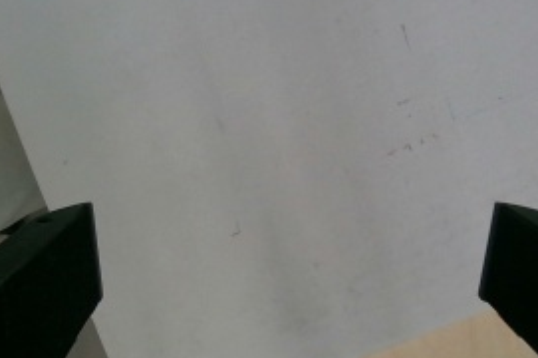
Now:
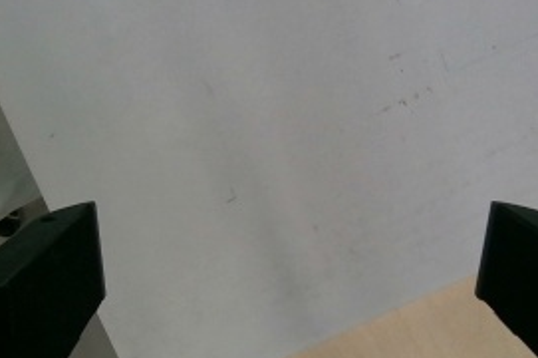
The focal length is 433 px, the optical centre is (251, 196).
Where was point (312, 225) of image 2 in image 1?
[313, 262]
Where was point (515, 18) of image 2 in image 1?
[523, 71]
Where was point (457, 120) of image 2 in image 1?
[461, 167]
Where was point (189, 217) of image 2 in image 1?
[194, 248]
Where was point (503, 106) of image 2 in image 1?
[506, 155]
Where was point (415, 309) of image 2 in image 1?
[410, 347]
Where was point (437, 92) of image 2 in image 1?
[443, 139]
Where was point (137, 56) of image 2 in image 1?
[153, 90]
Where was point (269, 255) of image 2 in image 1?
[269, 289]
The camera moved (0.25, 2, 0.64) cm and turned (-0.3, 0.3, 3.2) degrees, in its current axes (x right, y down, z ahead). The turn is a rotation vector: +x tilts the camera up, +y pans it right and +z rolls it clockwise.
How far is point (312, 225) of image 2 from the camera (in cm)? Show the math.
Match in image 1: (313, 262)
Lens distortion: small
Without the rotation = (313, 262) rotated by (0.3, -0.3, -3.2) degrees = (314, 256)
Shift in y = 256 - 225 = 31 px
Pixels from centre = 256 - 196 = 60 px
Depth = (focal length · move down - pixels from centre · move ahead) / shift = (433 · 2 - 60 · 0.64) / 31 = (866 - 38.4) / 31 = 827.6 / 31 = 26.7 cm
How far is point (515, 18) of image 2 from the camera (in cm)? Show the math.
Match in image 1: (523, 71)
Lens distortion: small
Without the rotation = (523, 71) rotated by (0.3, -0.3, -3.2) degrees = (513, 54)
Shift in y = 54 - 18 = 36 px
Pixels from centre = 54 - 196 = -142 px
Depth = (focal length · move down - pixels from centre · move ahead) / shift = (433 · 2 - (-142) · 0.64) / 36 = (866 - (-90.88)) / 36 = 956.88 / 36 = 26.6 cm
